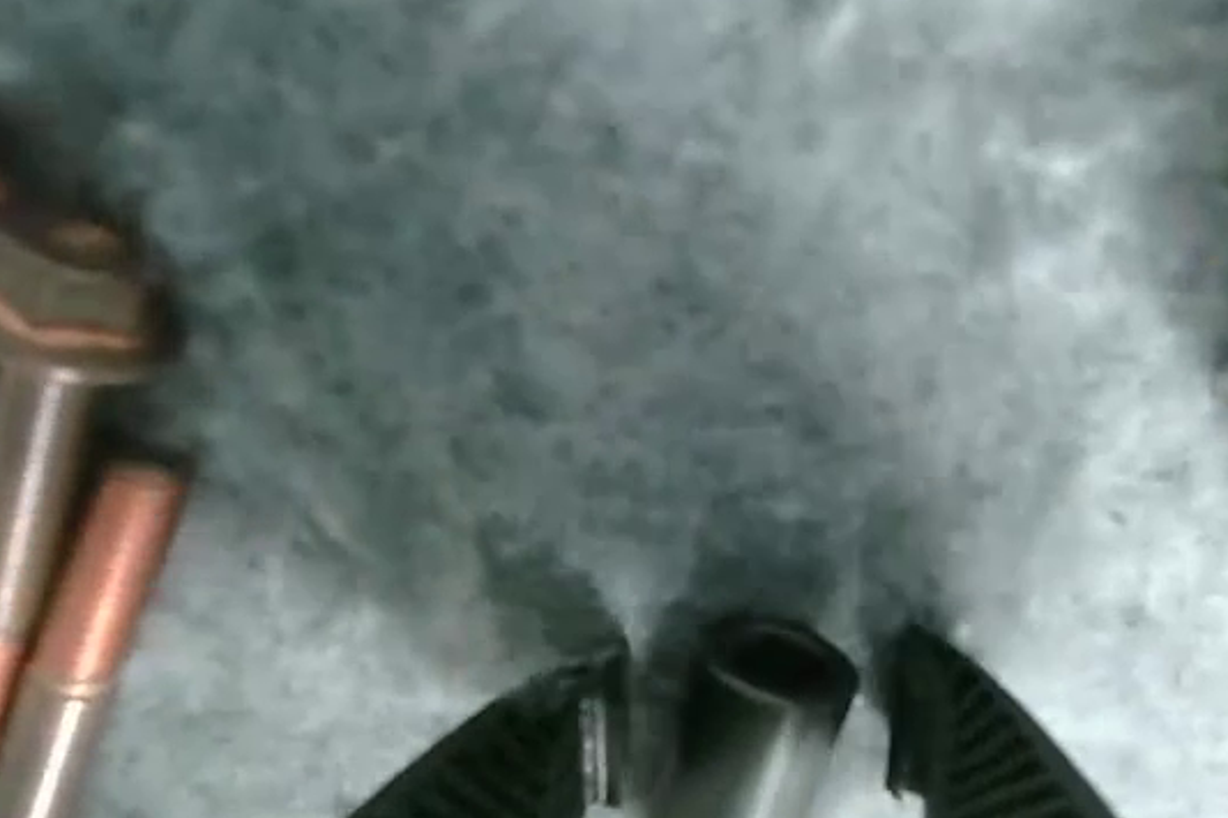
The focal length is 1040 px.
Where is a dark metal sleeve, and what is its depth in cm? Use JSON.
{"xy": [749, 779], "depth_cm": 10.3}
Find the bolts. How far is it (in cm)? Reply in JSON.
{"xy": [95, 609], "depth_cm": 10.6}
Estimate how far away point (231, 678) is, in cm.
11.6
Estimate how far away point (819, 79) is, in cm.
8.8
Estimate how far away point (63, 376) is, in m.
0.09
